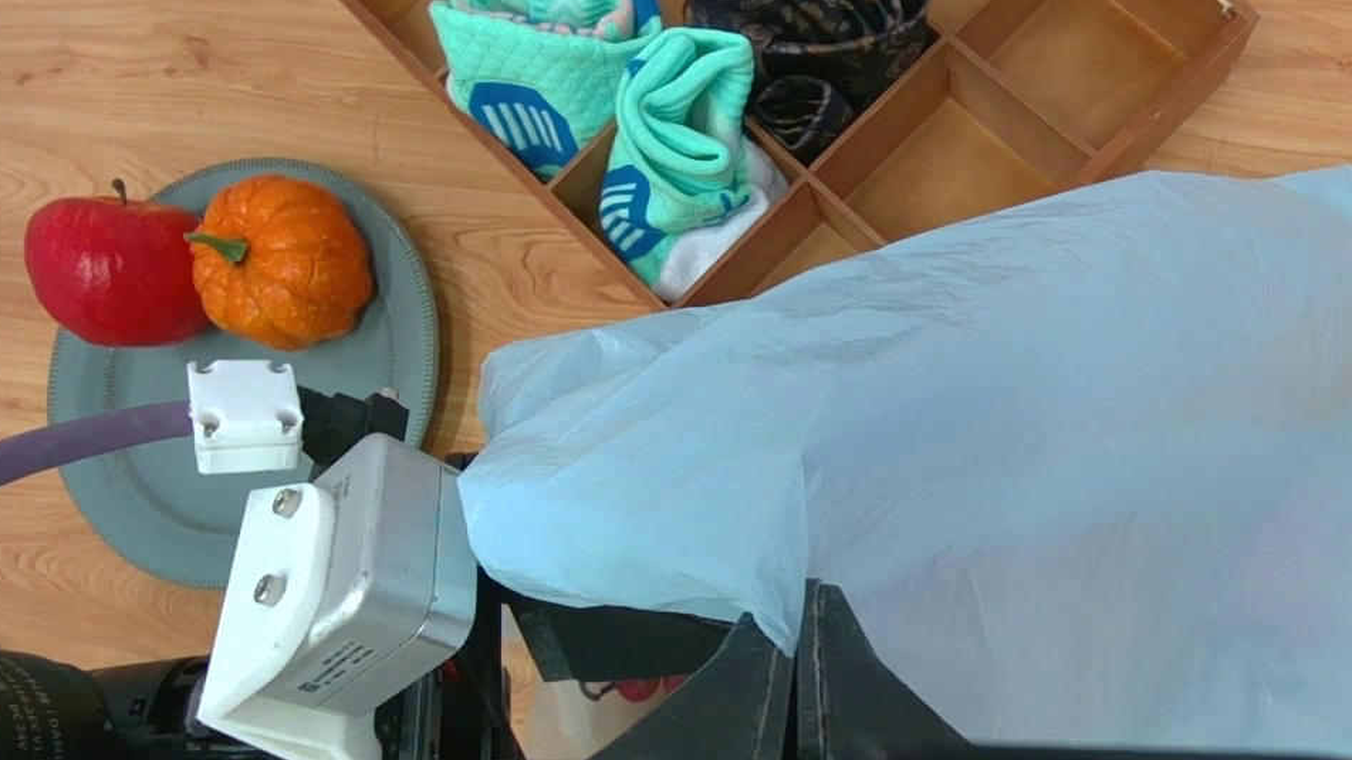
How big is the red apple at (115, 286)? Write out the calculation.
Physical size ≈ 6.7 cm
Edge pixels: (107, 197), (121, 346)
Size in pixels = √((121 - 107)² + (346 - 197)²) = 150 px
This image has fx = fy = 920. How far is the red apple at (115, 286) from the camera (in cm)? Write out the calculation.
Distance from the camera = focal length × physical size / size in pixels = 920 × 6.7 / 150 = 41.1 cm
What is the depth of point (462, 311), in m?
0.463
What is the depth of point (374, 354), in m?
0.456
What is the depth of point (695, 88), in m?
0.360
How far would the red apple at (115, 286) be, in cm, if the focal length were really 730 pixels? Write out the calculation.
Distance from the camera = focal length × physical size / size in pixels = 730 × 6.7 / 150 = 32.6 cm
